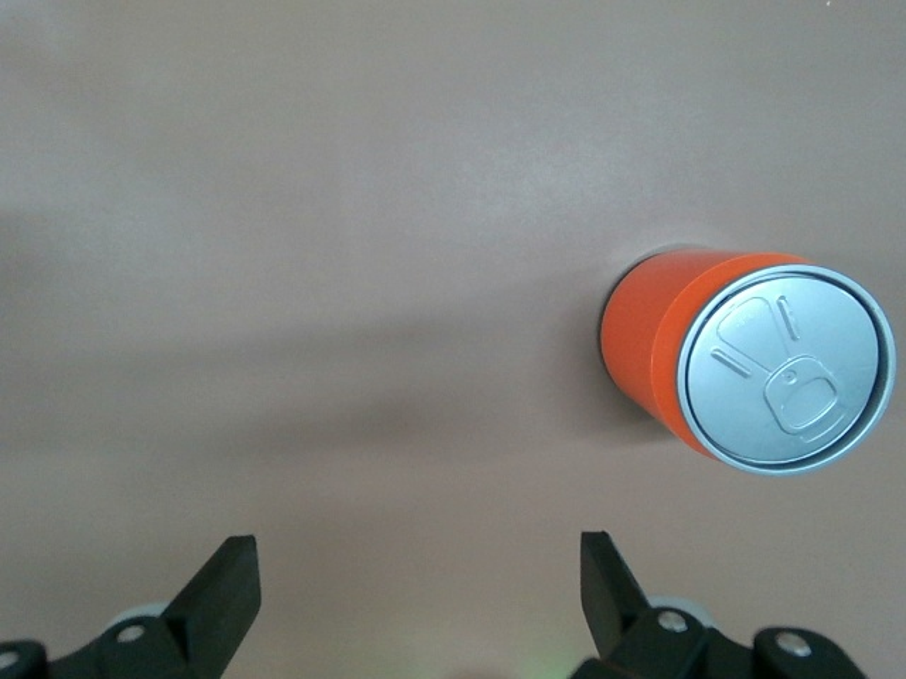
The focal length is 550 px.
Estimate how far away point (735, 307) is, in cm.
40.6
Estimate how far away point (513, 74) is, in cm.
55.7
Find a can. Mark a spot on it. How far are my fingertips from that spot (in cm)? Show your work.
Where the fingertips would meet: at (420, 540), depth ≈ 16.4 cm
Can: at (759, 354), depth ≈ 41.1 cm
Forward = object depth − fingertip depth = 41.1 − 16.4 = 24.7 cm
Right of the fingertips ≈ 24.0 cm
Down from the fingertips ≈ -5.0 cm
Distance = √(forward² + right² + down²) = √(24.7² + 24.0² + (-5.0)²) = 34.8 cm
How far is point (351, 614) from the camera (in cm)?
68.3
